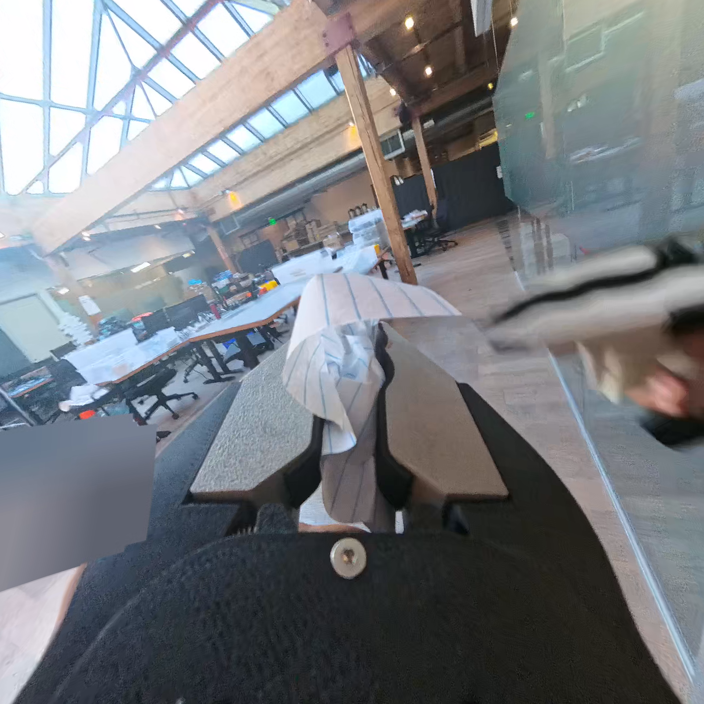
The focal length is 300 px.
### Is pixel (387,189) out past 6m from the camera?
No

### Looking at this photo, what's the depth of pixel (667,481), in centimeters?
112.9

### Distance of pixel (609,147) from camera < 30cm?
No

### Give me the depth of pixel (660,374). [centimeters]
15.9

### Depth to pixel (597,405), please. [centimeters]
154.5

